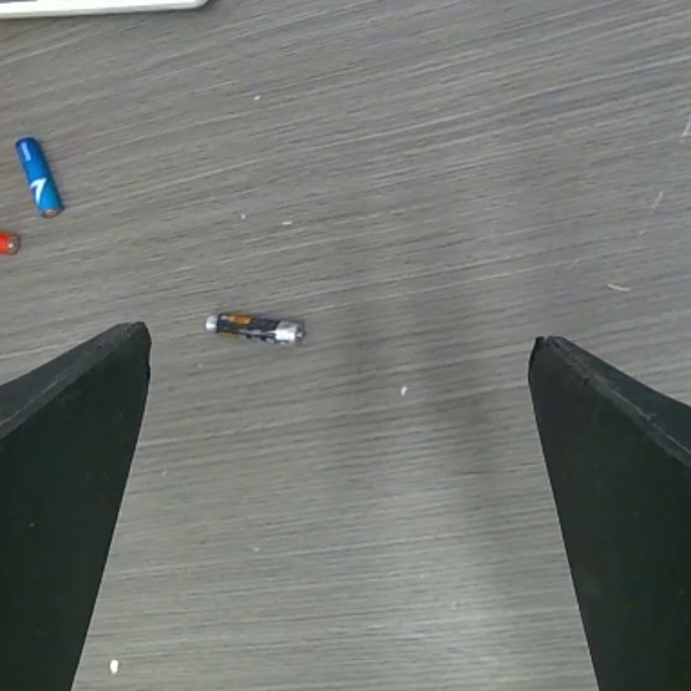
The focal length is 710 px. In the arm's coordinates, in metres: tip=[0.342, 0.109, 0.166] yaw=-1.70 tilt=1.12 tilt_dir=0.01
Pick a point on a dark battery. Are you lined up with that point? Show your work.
Dark battery: pixel (255, 328)
Where the gripper would land if it went straight down: (442, 384)
Error right in the picture ≈ -0.078 m
Error up in the picture ≈ 0.023 m
Picture right, in the arm's axes = (cos(yaw), sin(yaw)) = (cos(-1.70), sin(-1.70)) = (-0.129, -0.992)
Picture up, in the arm's axes = (-sin(yaw), cos(yaw)) = (0.992, -0.129)
Move = error right × picture right + error up × picture up = -0.078 × (-0.129, -0.992) + 0.023 × (0.992, -0.129) = (0.033, 0.074) m
New position = tip + move = (0.342, 0.109) + (0.033, 0.074) = (0.375, 0.183) m
Length of the move = √(0.033² + 0.074²) = 0.081 m
Lined up (within 0.02 m)? 0.081 ≥ 0.02, so no
